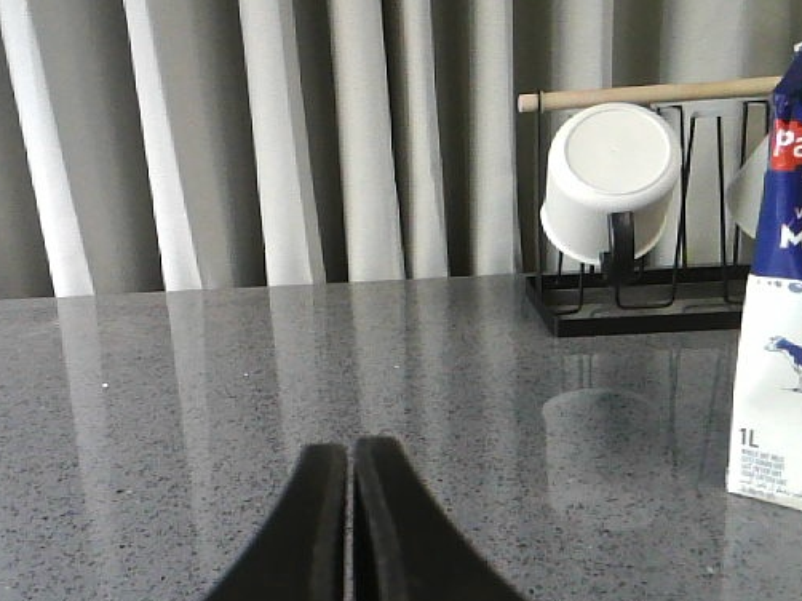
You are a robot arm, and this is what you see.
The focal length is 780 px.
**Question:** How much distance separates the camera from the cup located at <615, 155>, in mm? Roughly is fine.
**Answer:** 542 mm

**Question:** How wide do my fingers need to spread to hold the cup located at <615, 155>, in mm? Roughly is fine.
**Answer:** 84 mm

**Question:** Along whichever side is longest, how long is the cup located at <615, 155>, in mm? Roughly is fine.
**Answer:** 119 mm

